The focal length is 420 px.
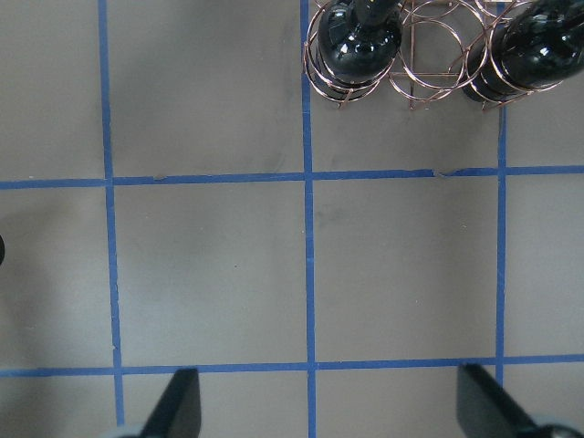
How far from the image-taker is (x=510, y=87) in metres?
0.412

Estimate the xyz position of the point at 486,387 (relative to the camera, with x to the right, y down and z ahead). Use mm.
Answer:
(57, 51, 126)

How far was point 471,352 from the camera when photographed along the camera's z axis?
20.99 inches

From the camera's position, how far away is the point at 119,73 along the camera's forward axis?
0.509 meters

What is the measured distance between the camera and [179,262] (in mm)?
525

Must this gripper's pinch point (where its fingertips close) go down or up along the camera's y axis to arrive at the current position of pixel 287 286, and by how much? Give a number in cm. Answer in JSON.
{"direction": "down", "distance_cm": 2.8}

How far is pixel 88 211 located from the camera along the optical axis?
520 millimetres

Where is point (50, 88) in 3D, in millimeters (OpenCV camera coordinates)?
(-300, -156, 509)

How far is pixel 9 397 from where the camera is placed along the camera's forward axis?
536mm

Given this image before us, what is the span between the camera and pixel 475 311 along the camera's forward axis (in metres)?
0.530

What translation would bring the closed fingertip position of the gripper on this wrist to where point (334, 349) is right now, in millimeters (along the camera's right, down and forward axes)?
(36, 109, 373)

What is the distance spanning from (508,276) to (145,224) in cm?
45.7

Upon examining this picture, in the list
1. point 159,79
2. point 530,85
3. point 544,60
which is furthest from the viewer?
point 159,79

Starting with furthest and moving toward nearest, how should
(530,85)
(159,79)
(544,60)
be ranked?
1. (159,79)
2. (530,85)
3. (544,60)

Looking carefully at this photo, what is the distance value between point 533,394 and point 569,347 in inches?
3.00

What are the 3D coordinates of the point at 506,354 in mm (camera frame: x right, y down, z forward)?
(266, 176, 533)

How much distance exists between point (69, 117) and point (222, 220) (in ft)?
0.732

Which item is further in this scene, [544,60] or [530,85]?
[530,85]

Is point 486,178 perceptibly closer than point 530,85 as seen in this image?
No

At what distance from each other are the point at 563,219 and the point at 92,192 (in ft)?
1.915

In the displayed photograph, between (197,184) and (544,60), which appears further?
(197,184)

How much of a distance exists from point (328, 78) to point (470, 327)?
35.4 centimetres

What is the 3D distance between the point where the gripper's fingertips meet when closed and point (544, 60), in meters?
0.335

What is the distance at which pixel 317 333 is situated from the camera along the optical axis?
531 mm

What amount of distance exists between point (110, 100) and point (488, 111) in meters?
0.459

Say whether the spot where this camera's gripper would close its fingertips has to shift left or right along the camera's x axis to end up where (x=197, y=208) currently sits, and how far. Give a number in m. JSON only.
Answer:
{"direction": "left", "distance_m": 0.134}

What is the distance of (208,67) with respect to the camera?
50.8 centimetres
